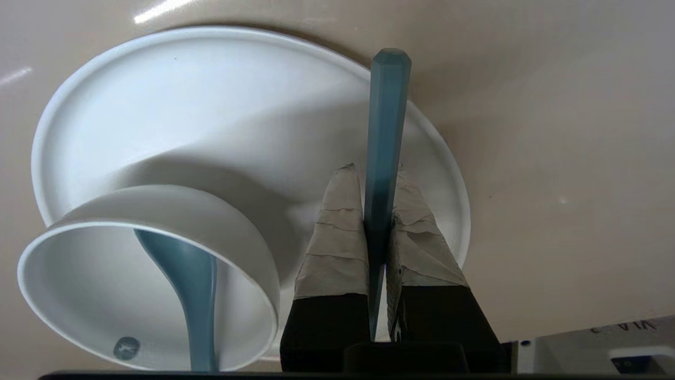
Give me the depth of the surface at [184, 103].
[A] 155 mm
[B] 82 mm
A
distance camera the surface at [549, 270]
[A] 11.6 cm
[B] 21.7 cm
B
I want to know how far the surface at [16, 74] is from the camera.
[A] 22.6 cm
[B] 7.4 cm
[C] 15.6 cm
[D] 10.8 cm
C
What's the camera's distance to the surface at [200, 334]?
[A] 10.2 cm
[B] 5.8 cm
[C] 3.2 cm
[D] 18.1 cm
D
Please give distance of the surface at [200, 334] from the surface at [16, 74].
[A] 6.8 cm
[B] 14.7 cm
B
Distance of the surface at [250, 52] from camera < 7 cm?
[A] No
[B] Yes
A
